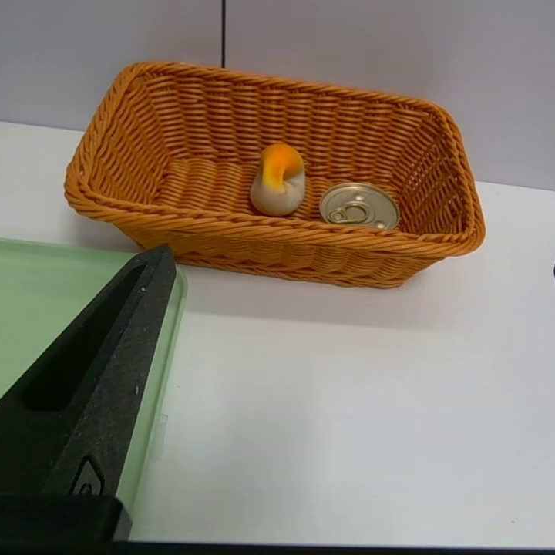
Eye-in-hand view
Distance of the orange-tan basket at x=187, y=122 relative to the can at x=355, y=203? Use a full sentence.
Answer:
The Euclidean distance from the can at x=355, y=203 to the orange-tan basket at x=187, y=122 measures 7.0 inches.
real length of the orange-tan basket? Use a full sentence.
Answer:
In the real world, the longest dimension of the orange-tan basket is about 11.6 inches.
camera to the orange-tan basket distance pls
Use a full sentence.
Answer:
The orange-tan basket has a depth from the camera of 18.3 inches.
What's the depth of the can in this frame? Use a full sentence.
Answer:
Relative to the camera, the can sits at a depth of 16.6 inches.
